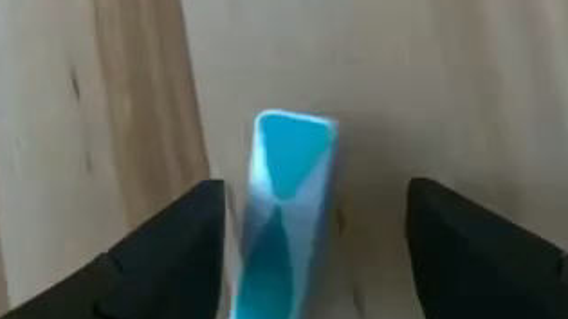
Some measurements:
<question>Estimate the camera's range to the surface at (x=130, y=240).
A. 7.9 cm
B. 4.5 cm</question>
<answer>A.</answer>
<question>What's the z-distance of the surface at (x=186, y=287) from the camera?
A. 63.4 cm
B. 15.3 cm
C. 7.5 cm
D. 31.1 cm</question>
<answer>C.</answer>
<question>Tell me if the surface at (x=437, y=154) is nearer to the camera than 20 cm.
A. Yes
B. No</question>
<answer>A.</answer>
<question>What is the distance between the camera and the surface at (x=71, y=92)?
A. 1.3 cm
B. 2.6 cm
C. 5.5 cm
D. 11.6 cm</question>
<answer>D.</answer>
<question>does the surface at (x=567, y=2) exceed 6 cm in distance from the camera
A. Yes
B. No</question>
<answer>A.</answer>
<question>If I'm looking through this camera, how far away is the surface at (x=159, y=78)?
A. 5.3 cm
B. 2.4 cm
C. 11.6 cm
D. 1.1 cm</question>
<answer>C.</answer>
